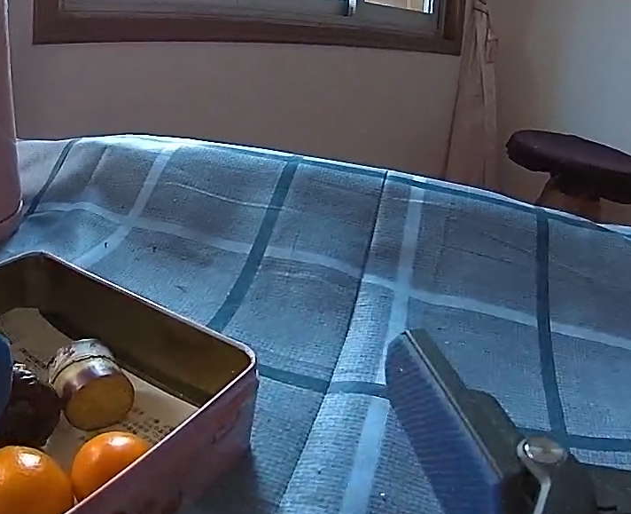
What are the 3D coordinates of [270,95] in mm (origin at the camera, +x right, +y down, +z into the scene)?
(-123, -466, 1532)

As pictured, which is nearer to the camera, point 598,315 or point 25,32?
point 598,315

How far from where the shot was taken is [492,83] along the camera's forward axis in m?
2.27

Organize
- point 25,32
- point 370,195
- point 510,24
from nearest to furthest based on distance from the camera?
1. point 370,195
2. point 25,32
3. point 510,24

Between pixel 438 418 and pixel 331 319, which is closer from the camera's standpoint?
pixel 438 418

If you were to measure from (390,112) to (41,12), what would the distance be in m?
1.37

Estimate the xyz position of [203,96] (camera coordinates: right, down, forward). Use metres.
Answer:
(-0.287, -0.418, 1.357)

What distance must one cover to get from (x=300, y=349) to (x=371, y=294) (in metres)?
0.07

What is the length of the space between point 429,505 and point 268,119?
1452 millimetres

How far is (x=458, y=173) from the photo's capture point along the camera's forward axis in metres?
2.42

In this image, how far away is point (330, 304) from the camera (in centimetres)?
34.4

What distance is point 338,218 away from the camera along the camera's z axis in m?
0.40

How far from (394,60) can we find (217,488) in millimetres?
1932

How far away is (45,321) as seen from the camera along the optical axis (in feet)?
0.89

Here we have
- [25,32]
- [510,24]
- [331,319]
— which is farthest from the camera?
[510,24]

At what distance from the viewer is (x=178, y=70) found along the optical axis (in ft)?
4.16

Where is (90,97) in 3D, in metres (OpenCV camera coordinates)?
(-0.503, -0.359, 1.119)

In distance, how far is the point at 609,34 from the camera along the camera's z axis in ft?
6.66

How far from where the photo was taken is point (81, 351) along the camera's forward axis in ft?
0.72

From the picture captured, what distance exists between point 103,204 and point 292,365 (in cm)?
21.7

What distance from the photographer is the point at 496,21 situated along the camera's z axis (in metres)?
2.36

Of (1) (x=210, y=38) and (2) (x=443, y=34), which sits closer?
(1) (x=210, y=38)

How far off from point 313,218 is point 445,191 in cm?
10.8
